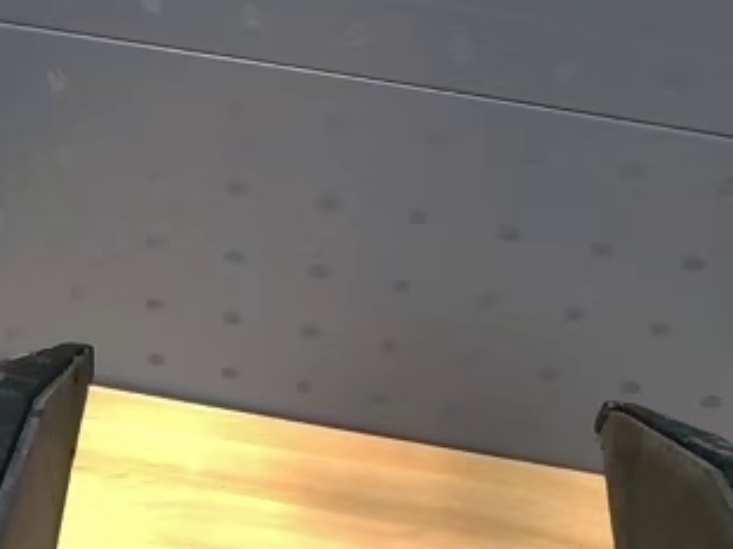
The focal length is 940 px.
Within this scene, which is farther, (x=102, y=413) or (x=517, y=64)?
(x=102, y=413)

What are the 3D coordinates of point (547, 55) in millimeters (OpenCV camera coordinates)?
(39, -48, 214)

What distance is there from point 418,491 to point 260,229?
92 millimetres

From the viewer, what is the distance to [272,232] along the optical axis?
0.252m

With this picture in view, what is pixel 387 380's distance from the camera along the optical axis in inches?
11.13

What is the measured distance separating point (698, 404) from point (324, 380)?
0.364 ft

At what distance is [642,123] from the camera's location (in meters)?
0.224

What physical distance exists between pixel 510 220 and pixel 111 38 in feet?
0.352

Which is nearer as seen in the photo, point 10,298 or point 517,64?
point 517,64

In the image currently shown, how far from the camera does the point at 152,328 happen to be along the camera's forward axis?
27.8 cm

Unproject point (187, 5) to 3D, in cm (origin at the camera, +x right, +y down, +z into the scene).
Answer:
(-4.1, -6.0, 21.4)

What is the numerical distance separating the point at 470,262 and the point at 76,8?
117 mm

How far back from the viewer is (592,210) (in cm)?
23.9

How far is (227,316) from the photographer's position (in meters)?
0.273

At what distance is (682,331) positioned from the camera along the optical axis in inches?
10.28

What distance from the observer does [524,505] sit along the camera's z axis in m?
0.274

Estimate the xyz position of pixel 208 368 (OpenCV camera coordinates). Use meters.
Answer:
(-0.050, 0.030, 0.287)

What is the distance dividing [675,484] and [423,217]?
0.143 m

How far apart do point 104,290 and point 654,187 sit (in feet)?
0.502

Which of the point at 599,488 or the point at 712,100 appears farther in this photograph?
the point at 599,488

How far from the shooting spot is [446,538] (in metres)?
0.263
